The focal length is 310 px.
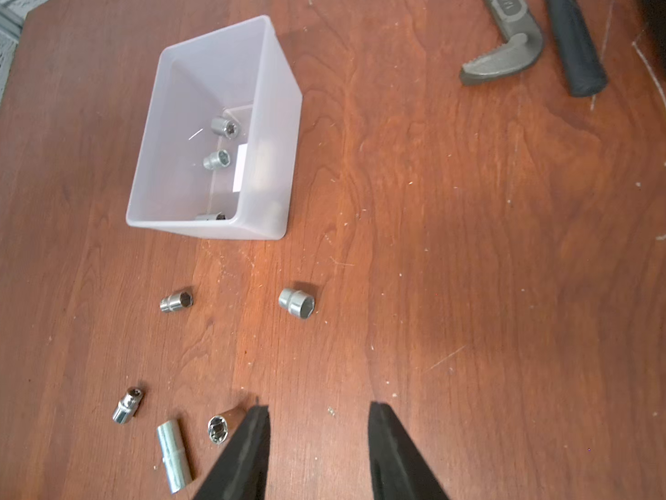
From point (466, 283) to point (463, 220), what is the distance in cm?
3.9

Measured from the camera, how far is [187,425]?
0.845ft

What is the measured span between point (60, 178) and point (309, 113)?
0.399 meters

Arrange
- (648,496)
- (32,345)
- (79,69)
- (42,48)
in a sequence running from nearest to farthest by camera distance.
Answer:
(648,496) < (32,345) < (79,69) < (42,48)

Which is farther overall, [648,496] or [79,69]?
[79,69]

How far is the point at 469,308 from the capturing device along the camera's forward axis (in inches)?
7.81

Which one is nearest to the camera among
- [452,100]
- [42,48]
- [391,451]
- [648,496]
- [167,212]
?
[391,451]

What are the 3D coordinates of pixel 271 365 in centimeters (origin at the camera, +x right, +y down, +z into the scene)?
(-4.9, 8.5, 24.0)

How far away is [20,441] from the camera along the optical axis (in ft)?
1.111

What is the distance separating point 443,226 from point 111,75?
0.498 metres

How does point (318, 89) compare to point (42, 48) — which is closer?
point (318, 89)

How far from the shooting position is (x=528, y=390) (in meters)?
0.180

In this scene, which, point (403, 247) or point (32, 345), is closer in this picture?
point (403, 247)

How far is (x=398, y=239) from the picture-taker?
223mm

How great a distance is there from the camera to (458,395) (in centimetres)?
19.1

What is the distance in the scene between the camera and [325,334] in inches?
9.01

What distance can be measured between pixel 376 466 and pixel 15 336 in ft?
1.724

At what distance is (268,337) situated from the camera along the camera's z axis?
245mm

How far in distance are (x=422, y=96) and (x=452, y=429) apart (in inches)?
8.53

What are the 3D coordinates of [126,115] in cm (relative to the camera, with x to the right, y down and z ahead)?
(-27.2, -16.5, 39.2)

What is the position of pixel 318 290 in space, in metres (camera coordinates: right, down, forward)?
(-0.012, 0.029, 0.238)

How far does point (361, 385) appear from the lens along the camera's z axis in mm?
212

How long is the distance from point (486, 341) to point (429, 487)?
0.148m
